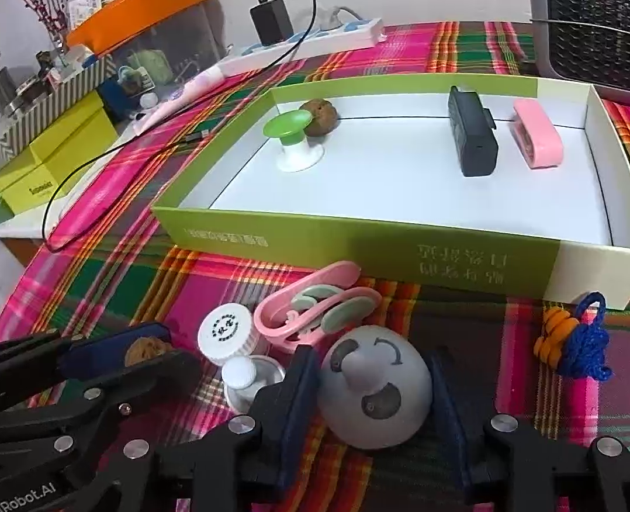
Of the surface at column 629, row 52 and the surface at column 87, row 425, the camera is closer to the surface at column 87, row 425.
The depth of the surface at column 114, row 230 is 27.8 centimetres.
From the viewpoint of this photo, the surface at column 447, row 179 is 18.4 centimetres away.
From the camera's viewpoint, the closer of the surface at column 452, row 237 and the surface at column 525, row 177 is the surface at column 452, row 237.
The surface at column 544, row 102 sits 18.0 centimetres from the camera.
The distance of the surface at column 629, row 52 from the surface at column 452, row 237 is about 22.7 centimetres.
